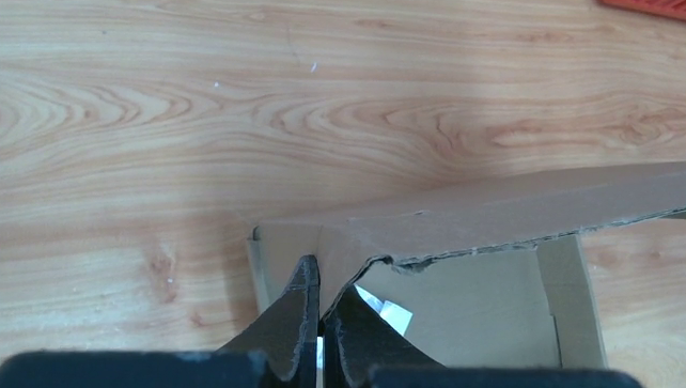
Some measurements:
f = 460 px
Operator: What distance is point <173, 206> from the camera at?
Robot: The camera is 25.8 centimeters from point <173, 206>.
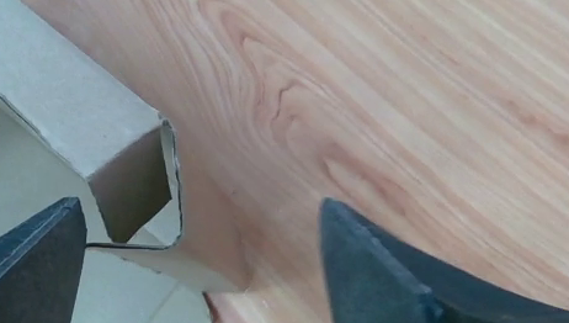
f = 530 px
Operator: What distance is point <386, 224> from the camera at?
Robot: The camera is 26.4 centimeters from point <386, 224>.
